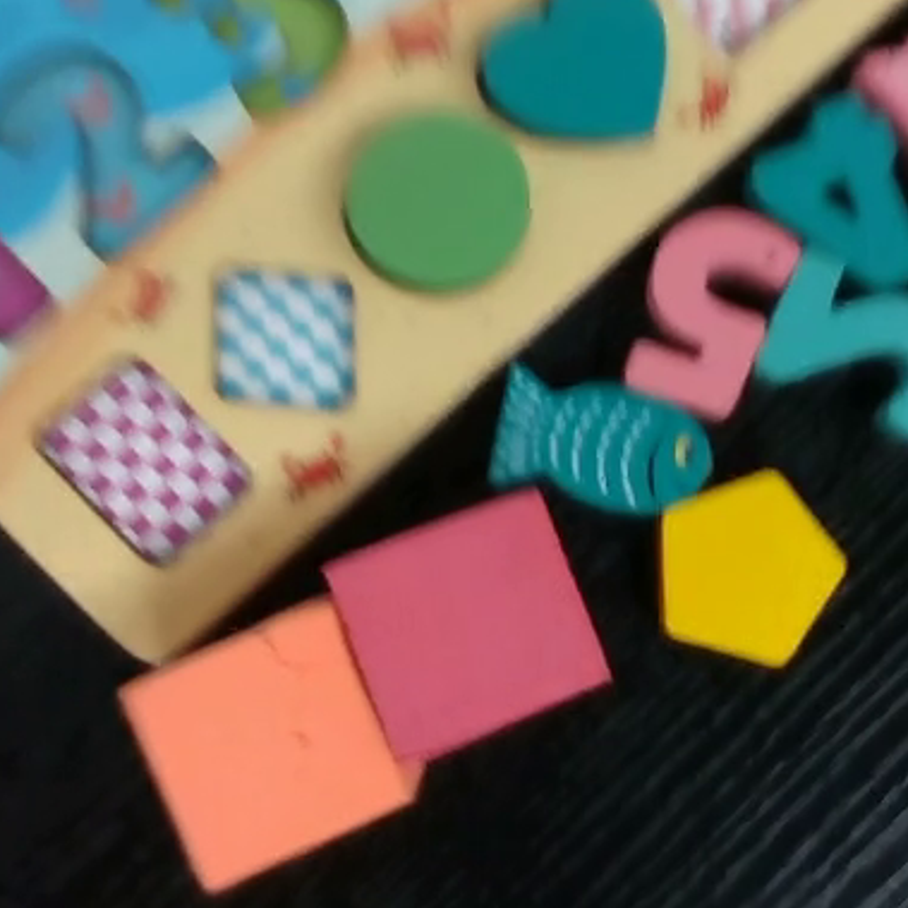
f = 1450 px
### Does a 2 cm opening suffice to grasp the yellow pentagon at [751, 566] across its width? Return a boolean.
False

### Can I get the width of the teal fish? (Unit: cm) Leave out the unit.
2.3

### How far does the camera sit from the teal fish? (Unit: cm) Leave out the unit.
26.5

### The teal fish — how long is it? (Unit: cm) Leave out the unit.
3.9

